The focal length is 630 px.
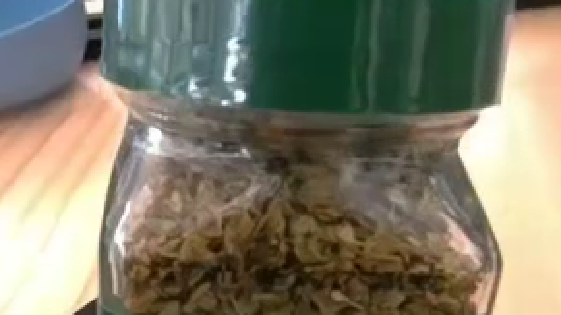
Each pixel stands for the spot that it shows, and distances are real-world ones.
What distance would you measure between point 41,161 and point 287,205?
1.216 feet

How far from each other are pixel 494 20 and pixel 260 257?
34 millimetres

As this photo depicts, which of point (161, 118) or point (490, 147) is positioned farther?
point (490, 147)

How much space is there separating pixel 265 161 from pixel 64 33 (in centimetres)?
42.6

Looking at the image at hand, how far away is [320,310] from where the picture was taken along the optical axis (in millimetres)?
64

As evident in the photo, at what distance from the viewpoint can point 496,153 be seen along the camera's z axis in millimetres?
336

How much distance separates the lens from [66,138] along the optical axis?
16.60 inches

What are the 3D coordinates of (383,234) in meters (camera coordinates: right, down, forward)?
(0.010, 0.008, 0.065)

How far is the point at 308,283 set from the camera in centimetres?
6.4

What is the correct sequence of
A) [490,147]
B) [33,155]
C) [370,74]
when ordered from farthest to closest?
[33,155] → [490,147] → [370,74]

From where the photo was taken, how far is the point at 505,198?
1.000 ft

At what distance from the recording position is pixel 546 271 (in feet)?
0.856

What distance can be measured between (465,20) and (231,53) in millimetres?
23

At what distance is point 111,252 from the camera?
0.219 ft

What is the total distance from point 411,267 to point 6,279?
0.922 ft

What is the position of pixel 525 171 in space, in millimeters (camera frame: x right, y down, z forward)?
(117, 8, 321)

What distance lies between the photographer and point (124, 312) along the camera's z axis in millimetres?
65

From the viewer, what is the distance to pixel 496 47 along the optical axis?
69 millimetres

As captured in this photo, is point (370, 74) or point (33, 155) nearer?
point (370, 74)

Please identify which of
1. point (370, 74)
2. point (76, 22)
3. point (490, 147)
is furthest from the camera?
point (76, 22)

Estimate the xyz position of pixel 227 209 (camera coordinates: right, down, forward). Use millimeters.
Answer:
(-6, 5, 64)

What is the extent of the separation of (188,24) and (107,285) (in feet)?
0.097
